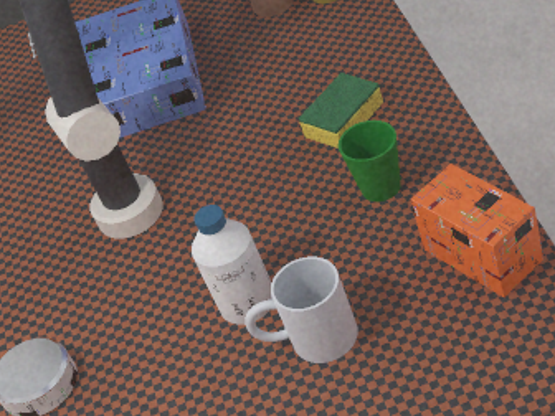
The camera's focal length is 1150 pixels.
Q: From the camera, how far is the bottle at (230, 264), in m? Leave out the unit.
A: 1.18
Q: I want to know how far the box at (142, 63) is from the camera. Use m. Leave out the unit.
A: 1.52
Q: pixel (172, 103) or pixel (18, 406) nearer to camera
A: pixel (18, 406)
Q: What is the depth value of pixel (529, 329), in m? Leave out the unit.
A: 1.13
